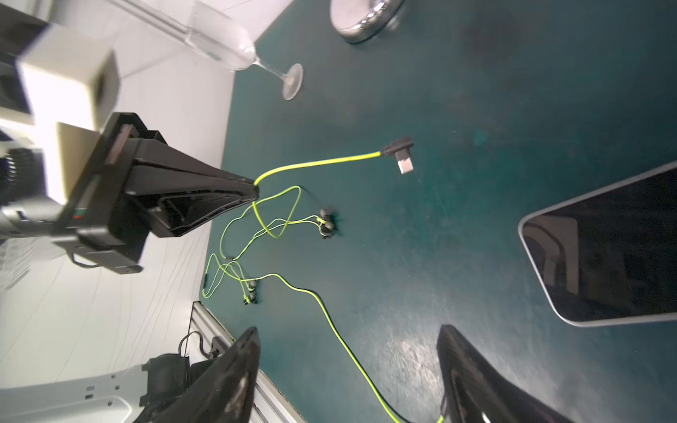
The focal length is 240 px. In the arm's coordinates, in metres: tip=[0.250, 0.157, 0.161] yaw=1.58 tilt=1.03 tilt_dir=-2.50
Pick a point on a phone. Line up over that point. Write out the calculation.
Phone: pixel (600, 243)
Going straight down, the gripper lands at: (473, 313)
Error right in the picture ≈ 0.084 m
Error up in the picture ≈ 0.047 m
Picture right, in the arm's axes = (cos(yaw), sin(yaw)) = (cos(1.58), sin(1.58)) = (-0.009, 1.000)
Picture up, in the arm's axes = (-sin(yaw), cos(yaw)) = (-1.000, -0.009)
Move = error right · picture right + error up · picture up = 0.084 · (-0.009, 1.000) + 0.047 · (-1.000, -0.009) = (-0.048, 0.084) m
Goal = tip + move = (0.250, 0.157) + (-0.048, 0.084) = (0.202, 0.241) m
Distance to move = √((-0.048)² + 0.084²) = 0.097 m
Lined up to begin with (within 0.02 m)? 0.097 ≥ 0.02, so no
